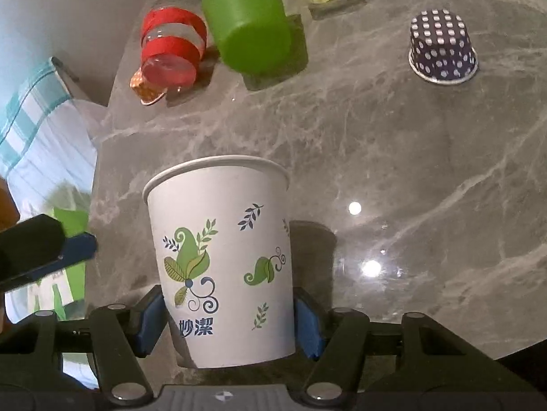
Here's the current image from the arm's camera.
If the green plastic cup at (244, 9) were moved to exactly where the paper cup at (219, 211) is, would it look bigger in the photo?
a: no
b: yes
b: yes
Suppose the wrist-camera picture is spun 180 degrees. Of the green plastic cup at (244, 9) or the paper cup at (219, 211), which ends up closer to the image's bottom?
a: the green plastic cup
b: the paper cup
a: the green plastic cup
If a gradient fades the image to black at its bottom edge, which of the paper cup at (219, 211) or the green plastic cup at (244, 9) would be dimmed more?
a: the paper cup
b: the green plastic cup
a: the paper cup
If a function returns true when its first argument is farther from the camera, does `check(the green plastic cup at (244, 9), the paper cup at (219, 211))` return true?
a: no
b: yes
b: yes
